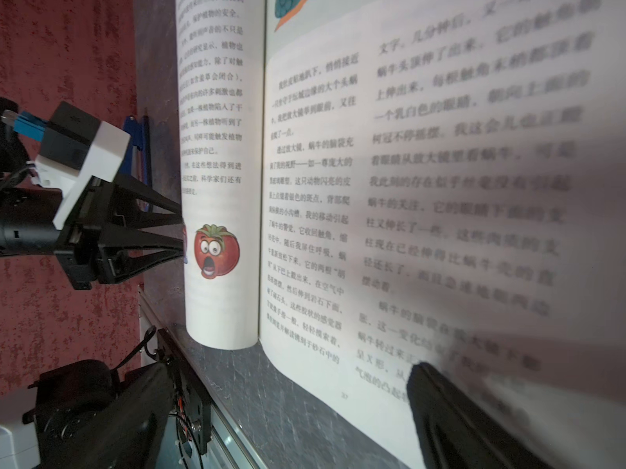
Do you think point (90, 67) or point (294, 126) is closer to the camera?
point (294, 126)
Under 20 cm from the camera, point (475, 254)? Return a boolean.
true
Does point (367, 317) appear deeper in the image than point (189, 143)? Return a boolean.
false
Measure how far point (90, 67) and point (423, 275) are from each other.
69.1 cm
